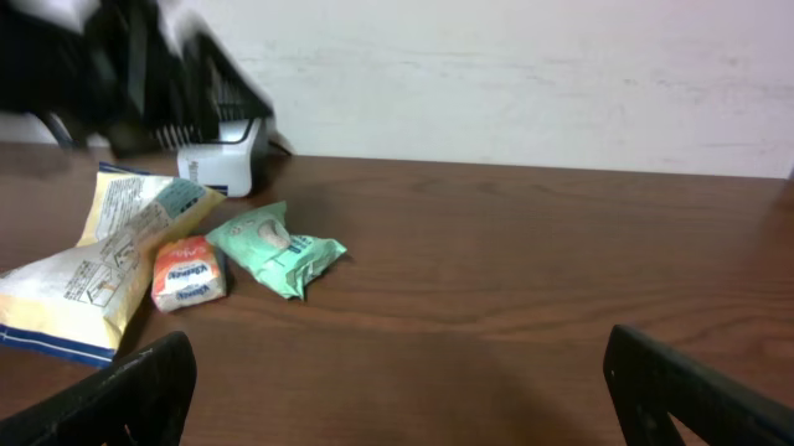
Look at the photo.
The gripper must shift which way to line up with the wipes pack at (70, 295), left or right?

left

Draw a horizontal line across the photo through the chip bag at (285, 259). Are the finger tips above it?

no

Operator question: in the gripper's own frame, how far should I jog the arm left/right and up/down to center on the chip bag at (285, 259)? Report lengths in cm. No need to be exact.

left 9 cm, down 10 cm

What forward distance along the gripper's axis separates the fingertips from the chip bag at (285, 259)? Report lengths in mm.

approx. 223 mm

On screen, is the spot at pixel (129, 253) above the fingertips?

yes

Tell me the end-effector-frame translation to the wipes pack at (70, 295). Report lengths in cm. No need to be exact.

left 23 cm, down 9 cm, forward 16 cm

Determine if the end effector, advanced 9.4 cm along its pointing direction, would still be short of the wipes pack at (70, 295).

yes

